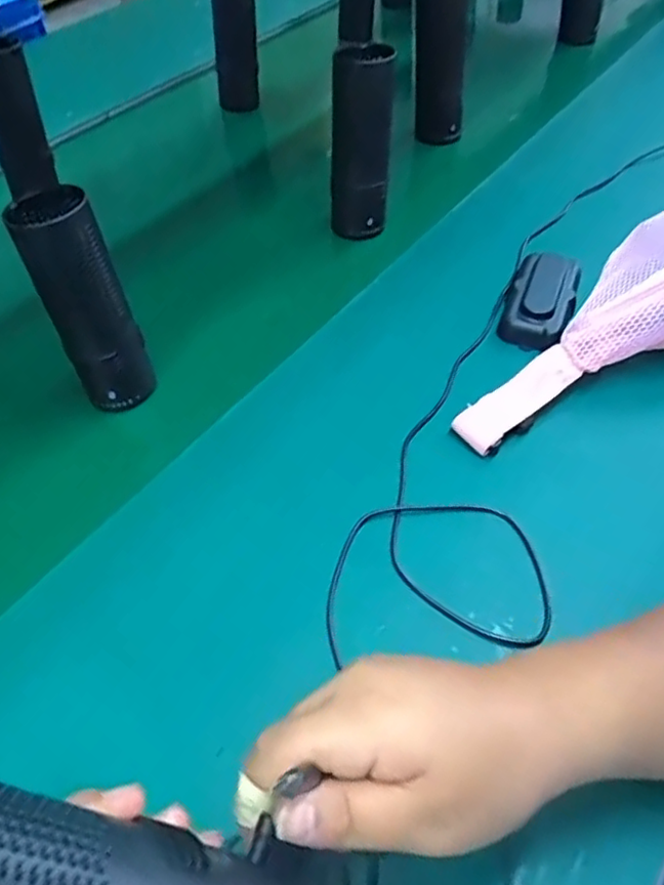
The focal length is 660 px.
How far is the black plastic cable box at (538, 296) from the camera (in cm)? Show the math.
Edges: (554, 253), (526, 350)
Real size ≈ 8.4 cm
Size in the image = sqrt((554 - 526)^2 + (350 - 253)^2) = 101 px
Distance = focal length * real size / size in the image = 660 * 8.4 / 101 = 54.9 cm
